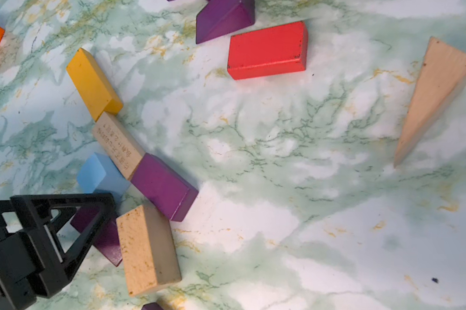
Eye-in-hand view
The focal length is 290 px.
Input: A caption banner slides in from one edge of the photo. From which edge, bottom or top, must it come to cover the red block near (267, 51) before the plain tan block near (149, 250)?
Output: Top
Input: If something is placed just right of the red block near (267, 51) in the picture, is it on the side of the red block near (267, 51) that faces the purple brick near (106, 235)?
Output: No
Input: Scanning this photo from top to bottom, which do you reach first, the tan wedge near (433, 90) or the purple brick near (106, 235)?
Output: The tan wedge
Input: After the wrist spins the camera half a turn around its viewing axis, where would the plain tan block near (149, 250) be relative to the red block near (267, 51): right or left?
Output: Right
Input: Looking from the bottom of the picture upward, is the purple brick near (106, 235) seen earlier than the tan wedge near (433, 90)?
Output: Yes
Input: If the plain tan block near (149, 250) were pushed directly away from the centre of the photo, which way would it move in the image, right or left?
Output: Left
